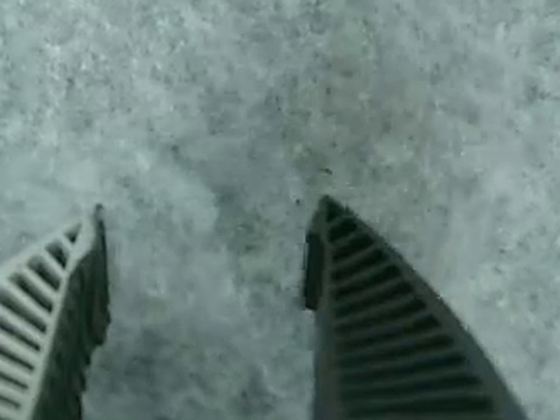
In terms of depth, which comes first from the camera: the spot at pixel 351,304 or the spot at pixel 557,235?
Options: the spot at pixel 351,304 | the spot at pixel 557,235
the spot at pixel 351,304

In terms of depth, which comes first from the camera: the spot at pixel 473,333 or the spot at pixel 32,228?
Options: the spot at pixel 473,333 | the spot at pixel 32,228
the spot at pixel 32,228

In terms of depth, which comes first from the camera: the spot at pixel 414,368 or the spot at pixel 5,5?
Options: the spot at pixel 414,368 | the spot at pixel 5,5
the spot at pixel 414,368

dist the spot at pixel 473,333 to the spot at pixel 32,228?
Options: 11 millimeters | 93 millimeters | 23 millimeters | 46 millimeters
93 millimeters

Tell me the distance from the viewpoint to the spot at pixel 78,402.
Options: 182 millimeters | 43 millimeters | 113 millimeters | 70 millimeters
113 millimeters

